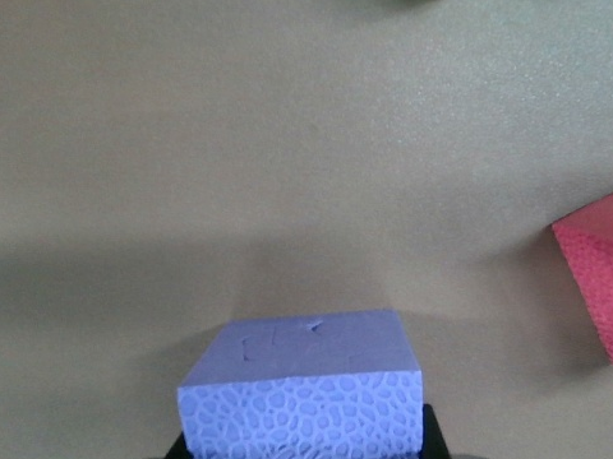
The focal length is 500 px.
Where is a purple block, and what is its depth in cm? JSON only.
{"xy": [300, 408], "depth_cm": 12.0}
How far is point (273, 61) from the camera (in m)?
0.166
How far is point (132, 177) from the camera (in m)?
0.170
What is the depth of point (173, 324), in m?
0.177
